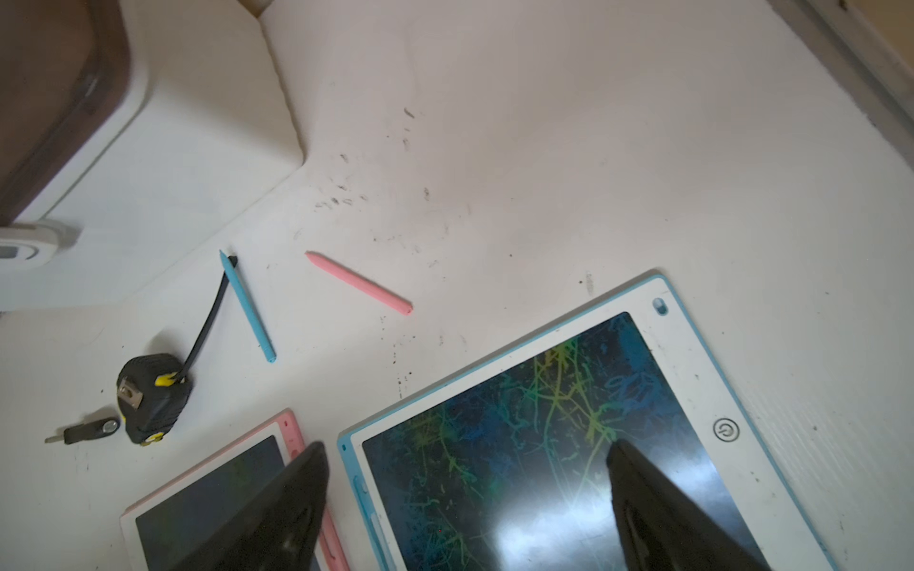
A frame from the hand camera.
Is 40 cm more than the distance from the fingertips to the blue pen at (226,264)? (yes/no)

Yes

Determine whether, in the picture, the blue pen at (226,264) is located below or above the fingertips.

Above

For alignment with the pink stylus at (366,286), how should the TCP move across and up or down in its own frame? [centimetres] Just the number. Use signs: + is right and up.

-8.2, -3.6

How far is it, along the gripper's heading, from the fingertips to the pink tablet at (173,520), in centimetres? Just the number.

12.9

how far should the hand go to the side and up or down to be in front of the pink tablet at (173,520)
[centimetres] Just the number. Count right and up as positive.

-30.3, -26.9

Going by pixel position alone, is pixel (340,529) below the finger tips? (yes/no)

Yes

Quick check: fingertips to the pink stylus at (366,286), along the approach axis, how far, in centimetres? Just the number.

17.6

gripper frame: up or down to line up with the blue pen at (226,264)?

down

